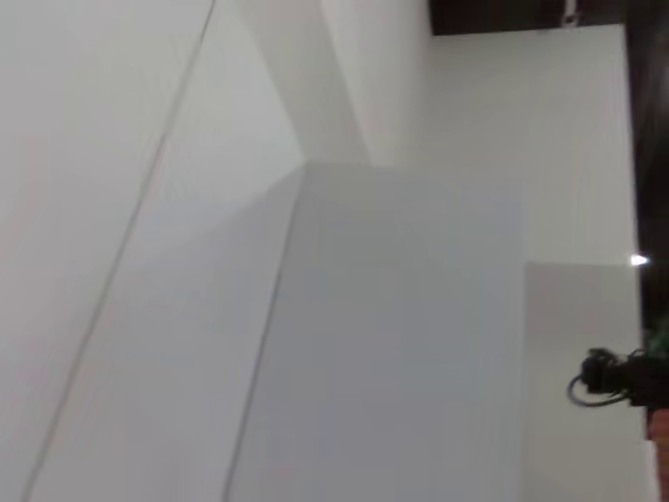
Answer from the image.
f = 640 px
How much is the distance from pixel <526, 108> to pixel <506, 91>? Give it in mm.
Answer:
My estimate is 121mm.
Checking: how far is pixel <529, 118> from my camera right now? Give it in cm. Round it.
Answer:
261cm or so.
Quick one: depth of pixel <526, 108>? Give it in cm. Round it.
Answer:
265cm, roughly.
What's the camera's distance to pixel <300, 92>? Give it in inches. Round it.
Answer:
That's 47in.
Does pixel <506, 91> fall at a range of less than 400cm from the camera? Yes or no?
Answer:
yes
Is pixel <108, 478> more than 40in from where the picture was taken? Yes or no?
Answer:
no
